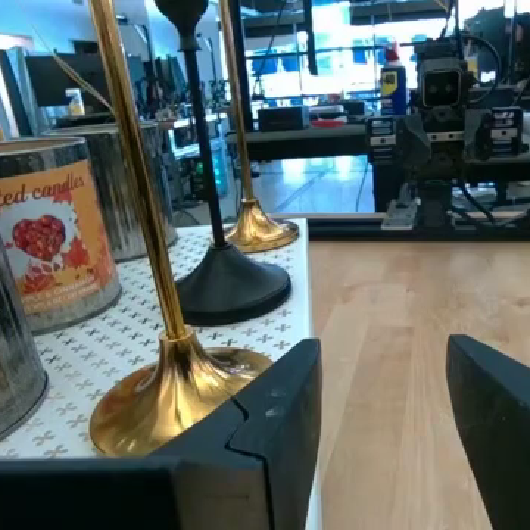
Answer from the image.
How much more must the gripper move forward for its fingers to be level with the brass stemmed holder at (174, 390)? Reply in plain English.
Answer:
Something like 3.0 cm.
What forward distance along the gripper's axis separates the fingertips from the black stemmed holder at (236, 287)? Reply in plain English.
Answer:
The black stemmed holder at (236, 287) is 12.7 cm ahead.
quick check: the brass stemmed holder at (174, 390) left or right of the tool tip
Reply in plain English.
Answer:
Left, I think.
For the brass stemmed holder at (174, 390), give the up-or-down offset from the gripper's boresight in the wrist image. Reply in plain English.
Answer:
You need 3.1 cm down.
Lateral shift needed to align the end effector with the black stemmed holder at (236, 287)? Reply in plain English.
Answer:
6.1 cm to the left, more or less.
